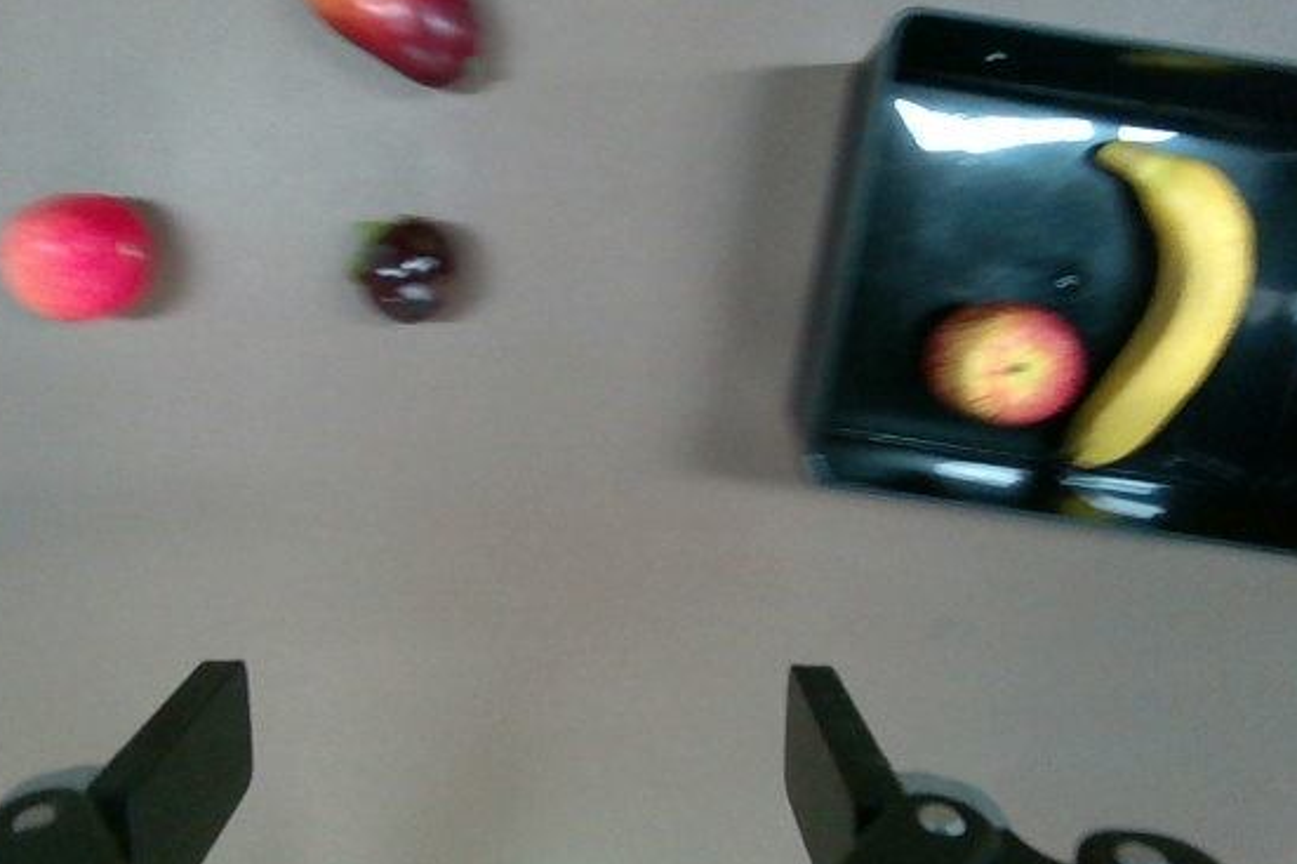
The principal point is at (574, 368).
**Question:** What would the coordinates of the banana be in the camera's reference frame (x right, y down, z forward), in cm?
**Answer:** (34.8, -8.5, 50.6)

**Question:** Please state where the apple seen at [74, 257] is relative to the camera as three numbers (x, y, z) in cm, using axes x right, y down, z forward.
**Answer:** (-28.1, -6.2, 50.8)

